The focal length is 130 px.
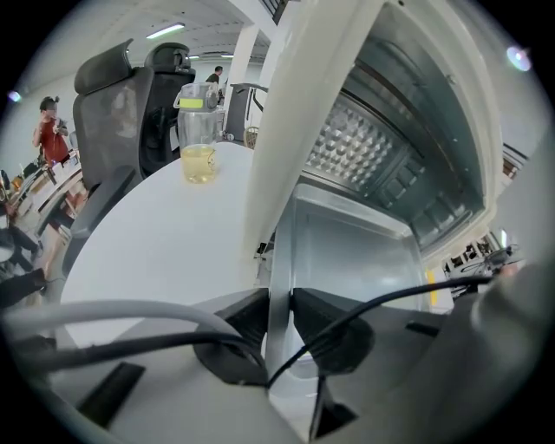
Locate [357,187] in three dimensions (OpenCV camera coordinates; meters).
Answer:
(0.239, -0.107, 0.357)

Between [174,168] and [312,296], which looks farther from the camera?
[174,168]

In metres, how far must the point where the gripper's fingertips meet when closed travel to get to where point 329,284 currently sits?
0.055

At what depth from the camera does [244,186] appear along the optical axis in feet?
0.857

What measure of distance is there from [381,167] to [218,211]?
1.382ft

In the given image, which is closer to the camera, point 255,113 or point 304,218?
point 304,218

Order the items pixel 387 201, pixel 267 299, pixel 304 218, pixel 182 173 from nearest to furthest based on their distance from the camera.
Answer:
pixel 267 299
pixel 304 218
pixel 182 173
pixel 387 201

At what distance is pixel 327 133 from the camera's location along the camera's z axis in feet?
0.826

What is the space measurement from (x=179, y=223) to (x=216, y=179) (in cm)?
13.1

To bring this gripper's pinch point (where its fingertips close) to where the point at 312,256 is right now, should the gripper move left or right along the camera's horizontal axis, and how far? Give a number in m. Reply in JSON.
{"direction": "right", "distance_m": 0.030}

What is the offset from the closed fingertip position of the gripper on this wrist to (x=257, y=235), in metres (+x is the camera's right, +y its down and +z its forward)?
(-0.029, -0.041, 0.012)

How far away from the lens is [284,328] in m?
0.089

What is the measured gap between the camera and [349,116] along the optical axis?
0.216m

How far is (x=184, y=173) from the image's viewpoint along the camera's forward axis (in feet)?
0.735

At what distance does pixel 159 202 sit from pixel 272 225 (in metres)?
0.214

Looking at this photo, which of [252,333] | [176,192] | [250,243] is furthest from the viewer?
[176,192]

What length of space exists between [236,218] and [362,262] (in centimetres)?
19.6

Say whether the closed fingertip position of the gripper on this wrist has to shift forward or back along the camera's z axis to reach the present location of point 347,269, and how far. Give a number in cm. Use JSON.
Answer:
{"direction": "forward", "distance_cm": 3.6}

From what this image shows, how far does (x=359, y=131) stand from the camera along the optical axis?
0.777 feet

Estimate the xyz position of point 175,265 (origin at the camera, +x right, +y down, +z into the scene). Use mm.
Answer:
(-125, 52, 130)

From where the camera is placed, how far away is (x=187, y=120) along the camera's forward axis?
0.485ft

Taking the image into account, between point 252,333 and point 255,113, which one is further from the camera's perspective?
point 255,113

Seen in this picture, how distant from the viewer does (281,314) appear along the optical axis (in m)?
0.095

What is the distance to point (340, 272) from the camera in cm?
14.2

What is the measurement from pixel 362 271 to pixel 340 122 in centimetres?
29.7

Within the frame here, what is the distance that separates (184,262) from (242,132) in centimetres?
271.6

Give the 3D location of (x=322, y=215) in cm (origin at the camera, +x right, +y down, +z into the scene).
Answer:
(6.0, -1.0, 17.7)
